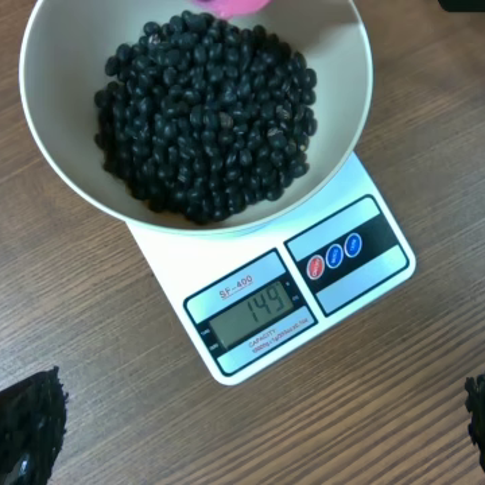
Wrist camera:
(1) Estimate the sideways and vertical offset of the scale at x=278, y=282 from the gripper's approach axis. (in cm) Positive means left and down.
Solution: [-0.1, 7.2]
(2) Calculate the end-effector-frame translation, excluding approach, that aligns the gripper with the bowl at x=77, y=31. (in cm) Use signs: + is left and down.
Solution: [10.7, -7.2]
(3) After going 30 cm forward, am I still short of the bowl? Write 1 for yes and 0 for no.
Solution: 0
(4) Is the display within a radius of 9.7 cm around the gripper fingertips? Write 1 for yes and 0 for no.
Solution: 0
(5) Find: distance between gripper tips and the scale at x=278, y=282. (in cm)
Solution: 18.2
